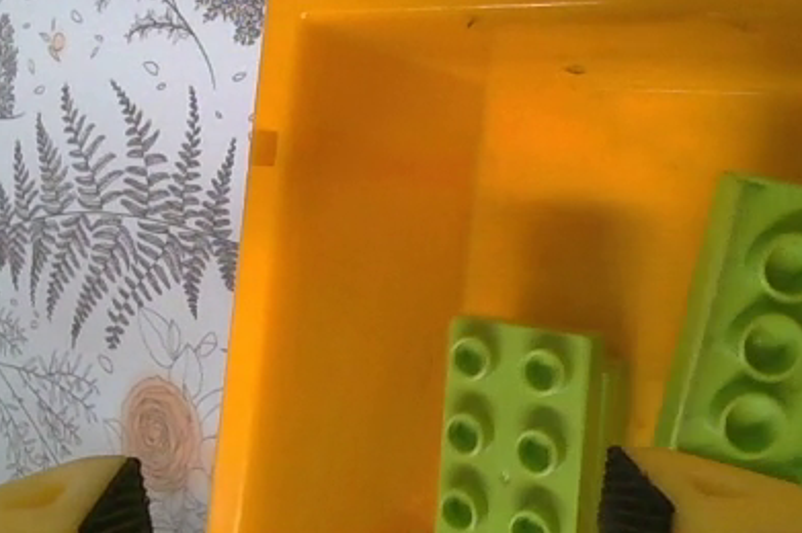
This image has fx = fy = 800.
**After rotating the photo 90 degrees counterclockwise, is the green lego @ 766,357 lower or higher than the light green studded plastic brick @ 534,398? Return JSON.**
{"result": "higher"}

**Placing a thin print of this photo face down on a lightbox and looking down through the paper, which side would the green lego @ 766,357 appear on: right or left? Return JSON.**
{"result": "left"}

